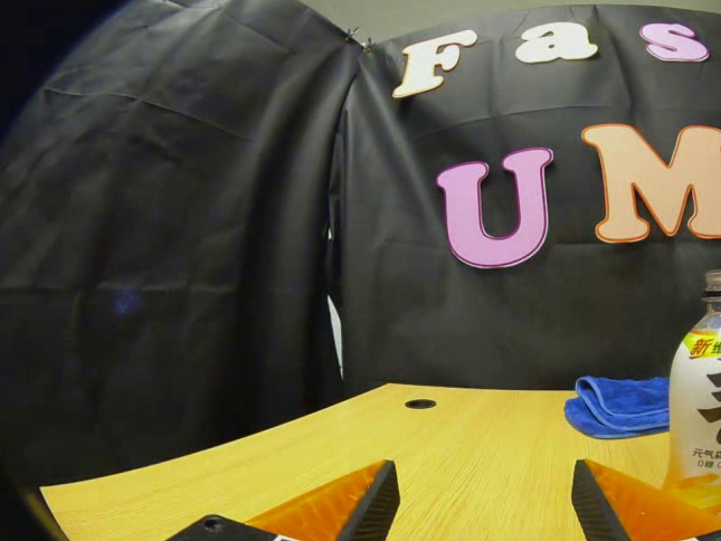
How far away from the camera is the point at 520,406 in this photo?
19.72 inches

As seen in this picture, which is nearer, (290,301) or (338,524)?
(338,524)

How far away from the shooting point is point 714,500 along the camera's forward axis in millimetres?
77

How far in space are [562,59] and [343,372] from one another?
43.95 inches

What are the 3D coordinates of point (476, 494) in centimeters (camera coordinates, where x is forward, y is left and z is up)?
(24.5, -8.4, -22.3)

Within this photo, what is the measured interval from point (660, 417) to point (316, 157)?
39.52 inches

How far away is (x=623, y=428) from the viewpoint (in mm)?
299

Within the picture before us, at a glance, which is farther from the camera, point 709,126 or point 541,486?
point 709,126

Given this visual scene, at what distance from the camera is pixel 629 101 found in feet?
1.95

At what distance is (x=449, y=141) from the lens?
892 millimetres

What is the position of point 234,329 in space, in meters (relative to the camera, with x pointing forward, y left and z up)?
(0.755, 0.288, -0.132)

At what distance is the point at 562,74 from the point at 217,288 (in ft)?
3.35

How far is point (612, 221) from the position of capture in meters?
0.60

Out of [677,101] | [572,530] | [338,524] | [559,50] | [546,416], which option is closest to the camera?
[338,524]

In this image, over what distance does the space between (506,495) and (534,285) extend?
56.9 cm

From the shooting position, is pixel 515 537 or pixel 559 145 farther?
pixel 559 145

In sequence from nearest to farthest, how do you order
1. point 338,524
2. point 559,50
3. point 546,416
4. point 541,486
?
1. point 338,524
2. point 541,486
3. point 546,416
4. point 559,50

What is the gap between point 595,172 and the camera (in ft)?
2.06

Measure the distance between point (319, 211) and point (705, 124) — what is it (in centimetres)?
99.9

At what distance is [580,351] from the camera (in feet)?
2.06

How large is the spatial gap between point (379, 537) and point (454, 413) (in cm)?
45.6

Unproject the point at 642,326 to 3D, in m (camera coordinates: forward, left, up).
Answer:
(0.555, -0.566, -0.123)

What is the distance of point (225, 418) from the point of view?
2.262 feet
